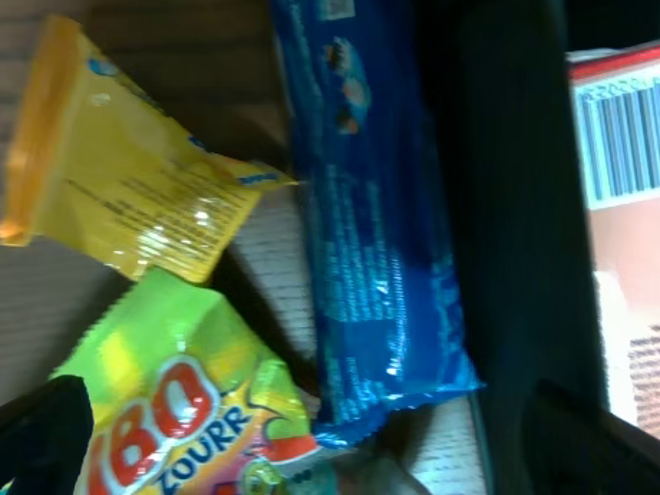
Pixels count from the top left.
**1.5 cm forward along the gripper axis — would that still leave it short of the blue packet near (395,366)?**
yes

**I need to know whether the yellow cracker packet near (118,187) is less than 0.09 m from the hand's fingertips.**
yes

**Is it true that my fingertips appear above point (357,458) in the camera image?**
Yes.

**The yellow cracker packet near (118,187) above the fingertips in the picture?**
Yes.

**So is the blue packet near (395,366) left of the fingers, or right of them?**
I'm going with right.

